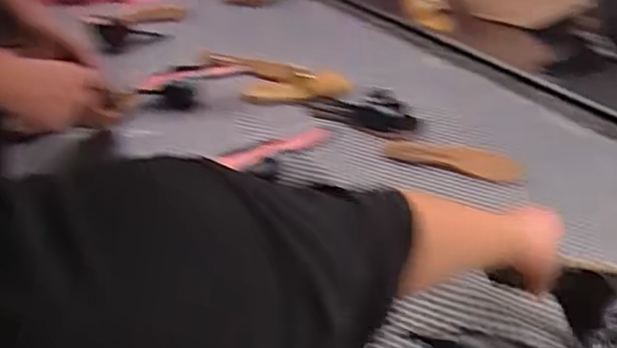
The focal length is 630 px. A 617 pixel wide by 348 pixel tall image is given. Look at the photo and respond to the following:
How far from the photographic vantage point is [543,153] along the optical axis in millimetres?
1423

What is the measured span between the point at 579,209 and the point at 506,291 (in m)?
0.446

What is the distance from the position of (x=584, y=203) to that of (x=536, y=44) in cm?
65.3

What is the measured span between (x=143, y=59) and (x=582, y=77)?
102.4 cm

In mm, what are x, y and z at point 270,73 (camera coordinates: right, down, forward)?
(-80, -214, 1342)

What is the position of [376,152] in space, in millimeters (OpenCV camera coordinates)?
(118, -37, 1094)

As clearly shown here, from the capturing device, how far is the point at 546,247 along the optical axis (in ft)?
2.210

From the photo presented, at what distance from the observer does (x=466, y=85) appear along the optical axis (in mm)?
1441

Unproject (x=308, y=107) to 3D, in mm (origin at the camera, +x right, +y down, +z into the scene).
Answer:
(1, -130, 1244)

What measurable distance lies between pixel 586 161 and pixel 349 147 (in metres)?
0.605

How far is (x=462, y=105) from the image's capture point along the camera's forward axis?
1480mm

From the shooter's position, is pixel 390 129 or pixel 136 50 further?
pixel 136 50

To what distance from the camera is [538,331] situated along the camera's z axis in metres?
0.720

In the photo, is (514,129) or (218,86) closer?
(218,86)

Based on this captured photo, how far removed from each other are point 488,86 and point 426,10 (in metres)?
0.331

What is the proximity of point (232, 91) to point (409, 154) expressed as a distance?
1.198 ft

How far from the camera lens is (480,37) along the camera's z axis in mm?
1689

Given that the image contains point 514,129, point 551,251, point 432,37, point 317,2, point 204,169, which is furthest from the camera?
point 317,2

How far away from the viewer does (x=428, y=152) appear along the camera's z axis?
1106 millimetres

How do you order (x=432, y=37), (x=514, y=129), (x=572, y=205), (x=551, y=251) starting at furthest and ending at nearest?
(x=432, y=37), (x=514, y=129), (x=572, y=205), (x=551, y=251)

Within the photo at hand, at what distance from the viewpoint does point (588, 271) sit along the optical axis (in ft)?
2.313

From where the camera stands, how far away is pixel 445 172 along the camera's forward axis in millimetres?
1058
